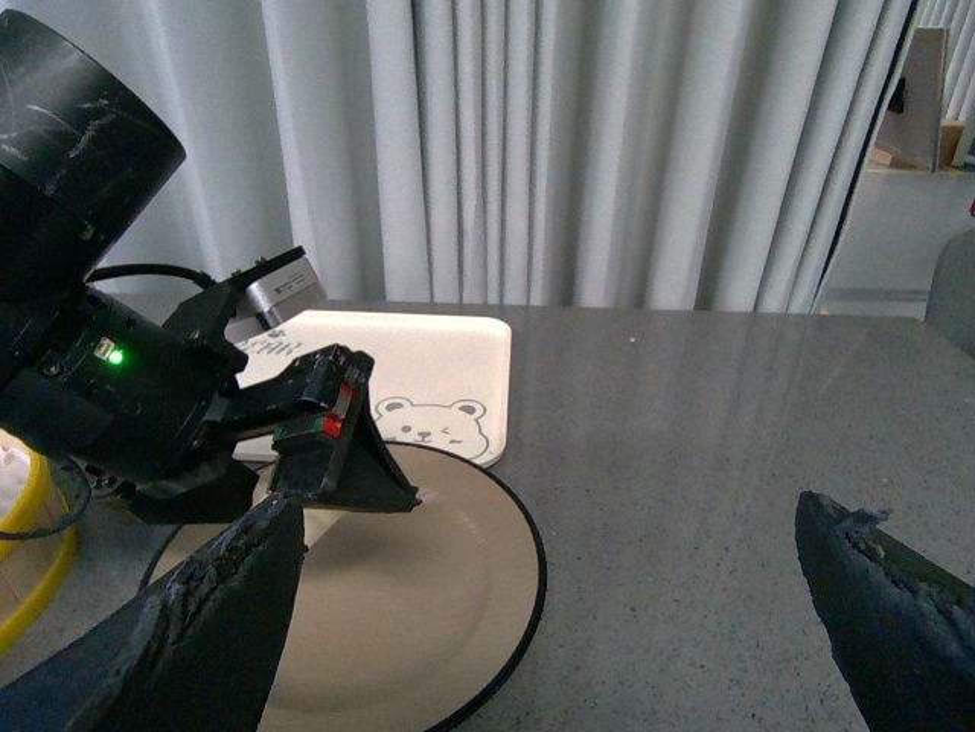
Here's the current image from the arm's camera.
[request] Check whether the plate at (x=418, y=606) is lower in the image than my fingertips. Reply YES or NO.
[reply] YES.
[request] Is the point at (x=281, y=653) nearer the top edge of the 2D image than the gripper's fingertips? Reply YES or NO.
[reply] NO.
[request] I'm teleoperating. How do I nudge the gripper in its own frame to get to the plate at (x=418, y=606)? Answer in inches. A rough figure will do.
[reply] It's 2 in left, 9 in down and 6 in forward in the gripper's frame.
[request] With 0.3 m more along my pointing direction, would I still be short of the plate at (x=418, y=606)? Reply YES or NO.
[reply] NO
